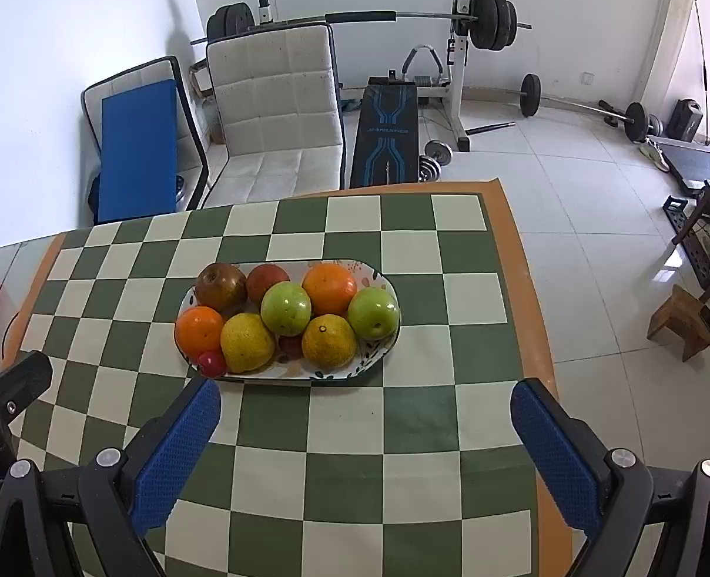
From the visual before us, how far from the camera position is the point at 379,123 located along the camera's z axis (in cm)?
158.1

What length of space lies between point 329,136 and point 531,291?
0.862 m

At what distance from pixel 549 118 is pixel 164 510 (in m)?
2.557

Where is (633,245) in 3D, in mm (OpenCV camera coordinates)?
(1302, -190, 1327)

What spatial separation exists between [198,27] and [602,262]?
2.451 meters

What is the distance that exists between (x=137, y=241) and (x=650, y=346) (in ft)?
5.381

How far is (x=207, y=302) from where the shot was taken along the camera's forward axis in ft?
1.301

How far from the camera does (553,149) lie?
1.729m

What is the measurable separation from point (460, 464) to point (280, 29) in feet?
3.557

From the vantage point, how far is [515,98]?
1.990 metres

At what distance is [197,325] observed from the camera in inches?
14.55

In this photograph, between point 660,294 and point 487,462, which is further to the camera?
point 660,294

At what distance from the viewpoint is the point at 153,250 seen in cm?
51.9

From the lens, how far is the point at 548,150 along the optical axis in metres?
1.725

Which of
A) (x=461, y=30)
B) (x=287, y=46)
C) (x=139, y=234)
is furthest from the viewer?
(x=461, y=30)

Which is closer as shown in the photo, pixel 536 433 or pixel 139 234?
pixel 536 433

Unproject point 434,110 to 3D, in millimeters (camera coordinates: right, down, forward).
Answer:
(478, -1084, 1986)

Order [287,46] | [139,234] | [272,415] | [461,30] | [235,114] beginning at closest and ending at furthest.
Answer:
[272,415], [139,234], [287,46], [235,114], [461,30]

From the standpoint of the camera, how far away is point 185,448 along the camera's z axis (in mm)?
85

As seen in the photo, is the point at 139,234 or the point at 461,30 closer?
the point at 139,234

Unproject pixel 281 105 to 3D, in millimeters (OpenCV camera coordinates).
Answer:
(-228, -561, 1001)

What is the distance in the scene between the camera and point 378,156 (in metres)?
1.494

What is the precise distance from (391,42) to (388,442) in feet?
6.854
